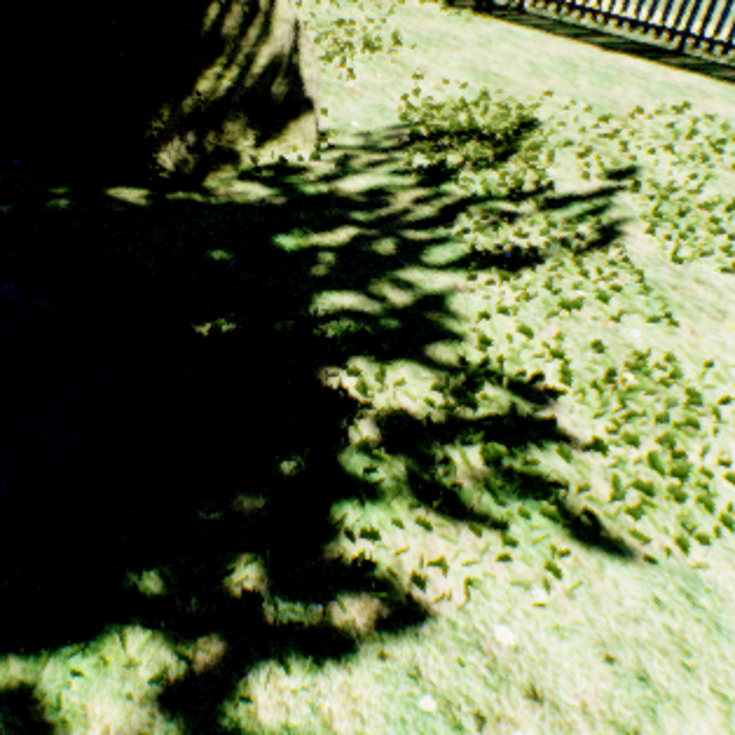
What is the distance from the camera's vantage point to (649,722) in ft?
12.5

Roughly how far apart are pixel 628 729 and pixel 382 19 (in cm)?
942

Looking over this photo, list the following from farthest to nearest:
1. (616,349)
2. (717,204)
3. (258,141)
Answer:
1. (717,204)
2. (258,141)
3. (616,349)

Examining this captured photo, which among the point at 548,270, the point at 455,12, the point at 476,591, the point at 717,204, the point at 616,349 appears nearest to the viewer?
the point at 476,591

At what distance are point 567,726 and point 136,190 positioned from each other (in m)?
4.81

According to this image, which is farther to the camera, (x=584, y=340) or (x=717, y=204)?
(x=717, y=204)

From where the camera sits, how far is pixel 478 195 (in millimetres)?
7015

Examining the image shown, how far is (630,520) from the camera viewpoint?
4.58 m

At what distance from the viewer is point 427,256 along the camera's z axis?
6145 millimetres

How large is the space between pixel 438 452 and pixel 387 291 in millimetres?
1512

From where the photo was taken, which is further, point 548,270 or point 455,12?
point 455,12

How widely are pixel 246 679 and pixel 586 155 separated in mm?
6359

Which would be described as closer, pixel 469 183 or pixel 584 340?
pixel 584 340

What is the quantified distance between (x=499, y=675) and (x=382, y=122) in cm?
573

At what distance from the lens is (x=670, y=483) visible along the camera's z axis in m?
4.75

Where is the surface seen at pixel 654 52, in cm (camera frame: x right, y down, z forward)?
(424, -473, 1098)

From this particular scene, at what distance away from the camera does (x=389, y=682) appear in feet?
12.1

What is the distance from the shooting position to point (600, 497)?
15.3 feet

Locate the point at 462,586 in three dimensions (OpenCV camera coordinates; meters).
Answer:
(0.44, 1.02, 4.09)

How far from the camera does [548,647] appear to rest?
13.0 feet

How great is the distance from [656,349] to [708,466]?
104 centimetres

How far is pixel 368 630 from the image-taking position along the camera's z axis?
151 inches

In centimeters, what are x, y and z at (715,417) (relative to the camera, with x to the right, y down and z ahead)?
(222, 25, 532)
